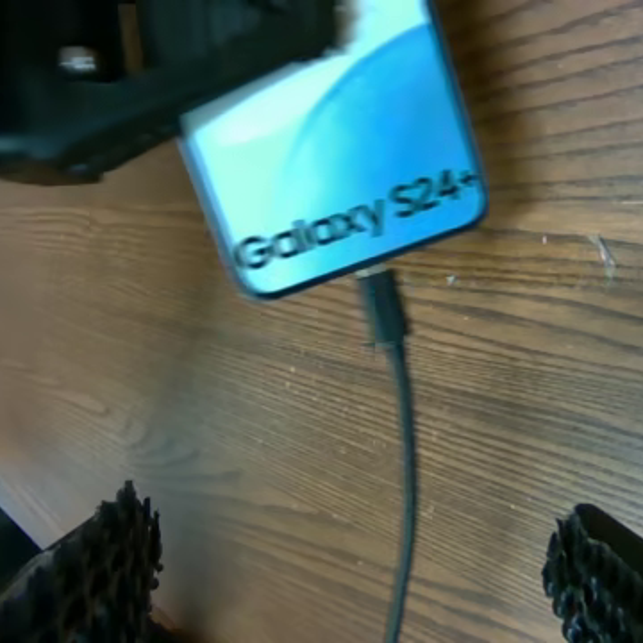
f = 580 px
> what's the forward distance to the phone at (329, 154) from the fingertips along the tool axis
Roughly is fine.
Around 4 inches
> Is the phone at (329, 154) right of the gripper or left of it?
Left
